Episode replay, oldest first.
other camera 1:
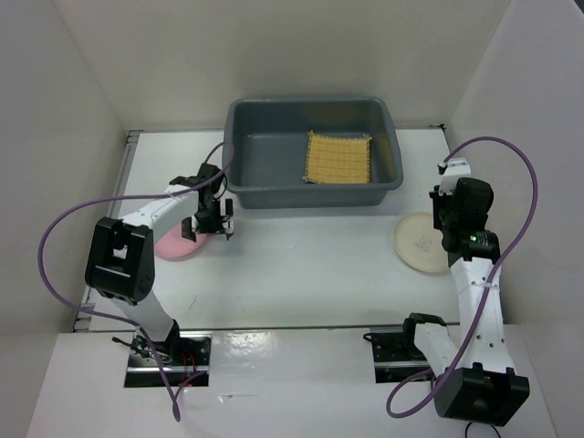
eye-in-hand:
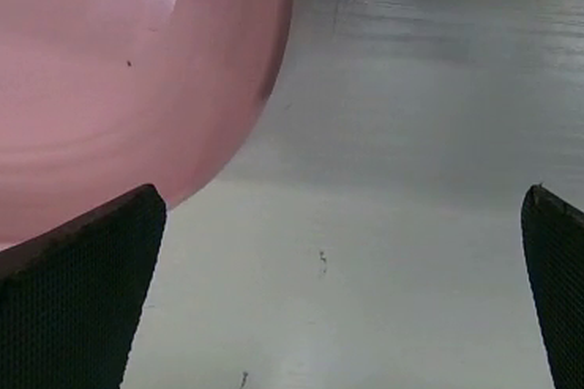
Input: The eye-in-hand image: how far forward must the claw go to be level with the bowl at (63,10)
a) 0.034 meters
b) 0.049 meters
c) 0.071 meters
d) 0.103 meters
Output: b) 0.049 meters
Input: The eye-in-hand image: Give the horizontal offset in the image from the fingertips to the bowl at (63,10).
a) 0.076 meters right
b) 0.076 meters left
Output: b) 0.076 meters left
